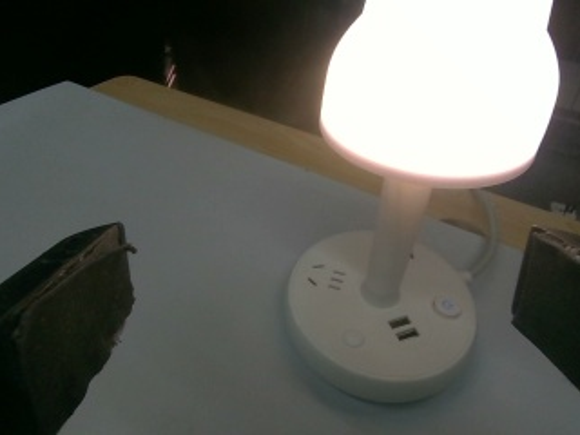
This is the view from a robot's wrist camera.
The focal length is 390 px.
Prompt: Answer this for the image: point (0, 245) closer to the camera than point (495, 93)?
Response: nope

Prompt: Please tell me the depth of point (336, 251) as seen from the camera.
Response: Its depth is about 27.2 cm.

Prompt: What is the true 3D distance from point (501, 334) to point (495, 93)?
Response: Approximately 18.9 cm.

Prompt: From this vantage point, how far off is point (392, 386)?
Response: 20.7 cm, roughly.

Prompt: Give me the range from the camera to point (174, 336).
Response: 25.1 cm, roughly.

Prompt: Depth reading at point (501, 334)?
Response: Roughly 26.1 cm from the viewpoint.

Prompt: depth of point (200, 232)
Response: I'd say 32.3 cm.

